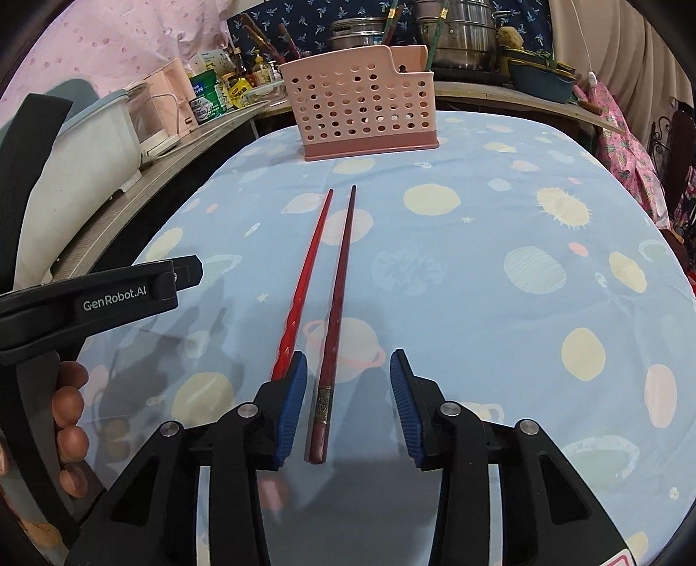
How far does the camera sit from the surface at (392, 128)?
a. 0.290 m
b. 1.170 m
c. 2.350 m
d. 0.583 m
a

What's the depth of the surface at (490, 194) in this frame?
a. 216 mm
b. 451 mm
a

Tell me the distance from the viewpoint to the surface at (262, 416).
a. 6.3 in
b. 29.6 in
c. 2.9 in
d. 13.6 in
c

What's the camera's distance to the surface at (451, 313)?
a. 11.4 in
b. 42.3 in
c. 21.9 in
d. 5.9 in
d

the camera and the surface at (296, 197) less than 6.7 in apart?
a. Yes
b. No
b

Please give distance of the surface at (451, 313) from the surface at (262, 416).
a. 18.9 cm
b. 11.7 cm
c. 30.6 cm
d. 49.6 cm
b

